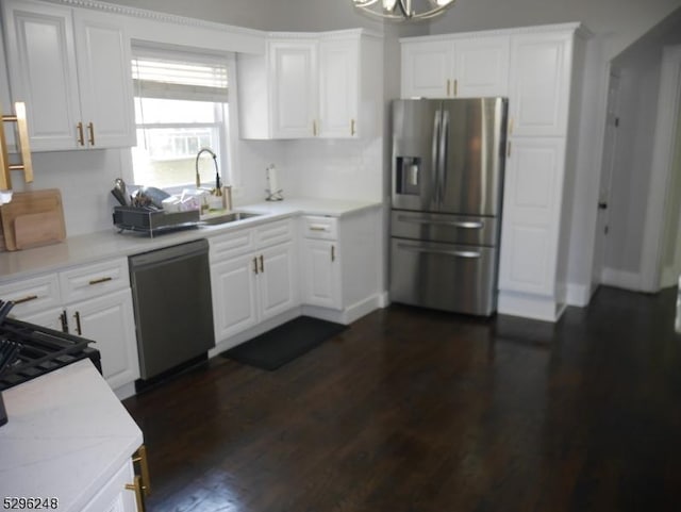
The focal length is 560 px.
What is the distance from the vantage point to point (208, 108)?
448 cm

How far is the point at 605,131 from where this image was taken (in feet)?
15.4

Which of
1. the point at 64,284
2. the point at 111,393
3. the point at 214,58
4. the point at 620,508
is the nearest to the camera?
the point at 111,393

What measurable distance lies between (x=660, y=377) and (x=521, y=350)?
2.85 ft

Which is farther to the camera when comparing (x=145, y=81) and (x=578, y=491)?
(x=145, y=81)

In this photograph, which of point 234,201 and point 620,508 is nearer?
point 620,508

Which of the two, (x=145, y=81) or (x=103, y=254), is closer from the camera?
(x=103, y=254)

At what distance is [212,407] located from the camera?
3.24 metres

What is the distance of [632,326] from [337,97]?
298 centimetres

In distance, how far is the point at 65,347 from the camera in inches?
66.2

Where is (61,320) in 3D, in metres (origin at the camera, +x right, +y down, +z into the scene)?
(-1.43, 0.33, 2.87)

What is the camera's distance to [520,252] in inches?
179

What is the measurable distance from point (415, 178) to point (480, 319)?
1297 millimetres

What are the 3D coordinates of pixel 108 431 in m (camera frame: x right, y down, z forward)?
(-0.55, 0.41, 1.32)

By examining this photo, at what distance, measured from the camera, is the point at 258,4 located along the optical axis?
15.2ft

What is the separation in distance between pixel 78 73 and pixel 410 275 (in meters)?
2.95

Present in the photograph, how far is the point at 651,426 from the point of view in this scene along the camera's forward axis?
3.00 meters

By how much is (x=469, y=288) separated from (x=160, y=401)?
102 inches

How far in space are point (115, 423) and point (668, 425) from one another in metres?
2.88

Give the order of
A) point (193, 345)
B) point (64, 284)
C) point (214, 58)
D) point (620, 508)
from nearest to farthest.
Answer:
point (620, 508) → point (64, 284) → point (193, 345) → point (214, 58)

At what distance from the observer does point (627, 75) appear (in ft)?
16.4

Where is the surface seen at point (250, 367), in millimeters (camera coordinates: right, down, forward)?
(-604, 751, 3758)

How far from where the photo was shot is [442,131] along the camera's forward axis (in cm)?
447
